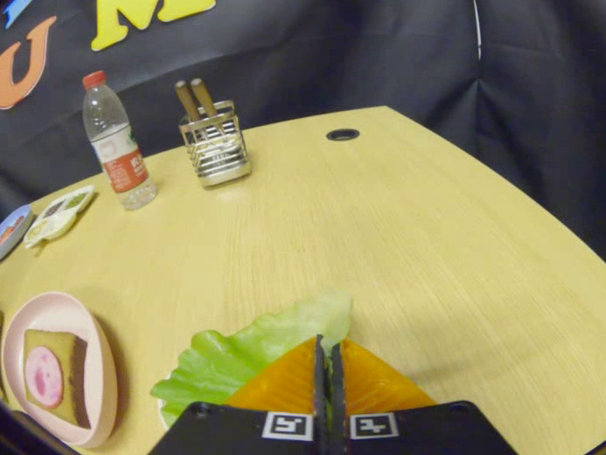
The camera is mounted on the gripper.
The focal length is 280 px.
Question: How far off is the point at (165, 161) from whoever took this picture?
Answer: 20.9 in

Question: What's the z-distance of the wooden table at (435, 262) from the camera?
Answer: 8.3 in

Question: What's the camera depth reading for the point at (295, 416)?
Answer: 2.6 in

